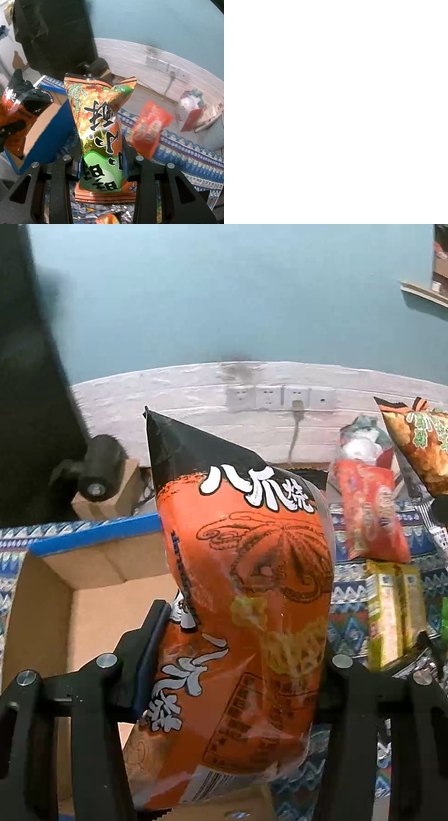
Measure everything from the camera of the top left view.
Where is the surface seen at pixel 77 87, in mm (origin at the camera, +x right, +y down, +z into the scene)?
(-34, -25, 102)

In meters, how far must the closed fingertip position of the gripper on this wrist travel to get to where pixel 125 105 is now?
0.745

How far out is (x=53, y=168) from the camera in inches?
2.34

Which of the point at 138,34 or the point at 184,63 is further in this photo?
the point at 138,34

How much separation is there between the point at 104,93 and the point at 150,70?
0.779 metres

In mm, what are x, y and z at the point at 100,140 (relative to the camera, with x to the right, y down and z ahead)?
(-9, 22, 83)

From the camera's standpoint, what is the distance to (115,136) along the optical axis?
8.9 centimetres

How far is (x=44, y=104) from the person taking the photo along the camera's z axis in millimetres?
158

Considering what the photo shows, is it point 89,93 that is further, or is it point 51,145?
point 51,145

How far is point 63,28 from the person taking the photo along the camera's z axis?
52.7 cm

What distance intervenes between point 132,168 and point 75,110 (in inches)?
2.82

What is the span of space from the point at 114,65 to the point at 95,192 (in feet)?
3.276

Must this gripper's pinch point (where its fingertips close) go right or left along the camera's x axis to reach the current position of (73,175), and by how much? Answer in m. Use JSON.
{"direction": "left", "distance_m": 0.017}

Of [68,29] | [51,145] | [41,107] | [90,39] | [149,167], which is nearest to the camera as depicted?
[149,167]

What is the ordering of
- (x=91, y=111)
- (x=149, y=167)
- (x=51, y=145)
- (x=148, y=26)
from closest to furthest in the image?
(x=149, y=167), (x=91, y=111), (x=51, y=145), (x=148, y=26)

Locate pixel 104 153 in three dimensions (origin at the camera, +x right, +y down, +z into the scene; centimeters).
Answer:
(-0.6, 3.3, 8.1)

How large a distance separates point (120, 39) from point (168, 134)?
739 millimetres

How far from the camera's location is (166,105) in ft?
2.668

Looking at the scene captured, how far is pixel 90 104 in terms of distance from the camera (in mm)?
92

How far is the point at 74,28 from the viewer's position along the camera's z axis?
585 millimetres

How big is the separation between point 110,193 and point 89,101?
0.090m

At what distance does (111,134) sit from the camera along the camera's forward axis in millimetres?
87

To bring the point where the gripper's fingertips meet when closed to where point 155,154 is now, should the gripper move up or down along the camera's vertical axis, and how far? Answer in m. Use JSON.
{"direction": "down", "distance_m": 0.091}

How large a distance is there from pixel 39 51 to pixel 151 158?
0.860 m

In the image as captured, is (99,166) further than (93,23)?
No

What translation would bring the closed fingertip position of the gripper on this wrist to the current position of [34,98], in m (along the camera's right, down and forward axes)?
(-0.118, -0.059, 0.013)

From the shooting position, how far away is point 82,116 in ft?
0.297
